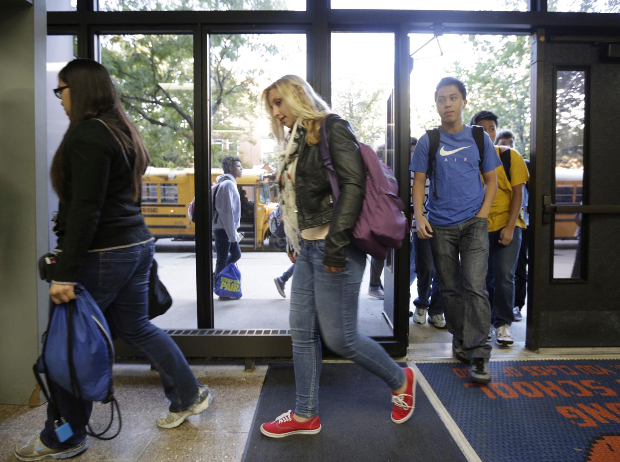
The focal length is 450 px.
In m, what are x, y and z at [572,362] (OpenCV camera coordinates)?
(1.87, 0.94, 3.21)

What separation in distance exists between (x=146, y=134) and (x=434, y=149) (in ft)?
6.89

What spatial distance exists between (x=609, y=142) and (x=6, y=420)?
4.44 m

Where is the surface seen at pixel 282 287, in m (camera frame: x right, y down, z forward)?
(-0.25, 0.51, 4.08)

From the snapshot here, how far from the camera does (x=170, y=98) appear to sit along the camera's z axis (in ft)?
11.0

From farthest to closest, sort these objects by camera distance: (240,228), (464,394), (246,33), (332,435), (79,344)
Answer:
1. (240,228)
2. (246,33)
3. (464,394)
4. (332,435)
5. (79,344)

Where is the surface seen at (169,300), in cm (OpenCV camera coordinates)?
(-77, 38, 246)

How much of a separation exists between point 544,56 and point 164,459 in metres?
3.60

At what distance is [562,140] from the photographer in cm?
346

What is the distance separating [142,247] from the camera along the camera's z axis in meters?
2.11

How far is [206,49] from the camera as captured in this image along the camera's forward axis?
324 cm

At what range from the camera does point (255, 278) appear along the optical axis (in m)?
4.11

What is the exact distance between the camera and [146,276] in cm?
221

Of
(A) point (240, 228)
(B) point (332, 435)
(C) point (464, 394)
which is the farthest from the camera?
(A) point (240, 228)

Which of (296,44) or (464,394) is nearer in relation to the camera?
(464,394)

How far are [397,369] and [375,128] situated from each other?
6.15 ft

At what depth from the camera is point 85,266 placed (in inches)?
78.2

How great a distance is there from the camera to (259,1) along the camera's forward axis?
3.26 m

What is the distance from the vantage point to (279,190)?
2291 millimetres

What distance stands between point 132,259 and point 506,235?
2.74m

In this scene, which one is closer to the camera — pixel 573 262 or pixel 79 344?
pixel 79 344

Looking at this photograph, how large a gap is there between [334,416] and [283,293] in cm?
168

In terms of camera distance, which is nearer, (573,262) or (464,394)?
(464,394)
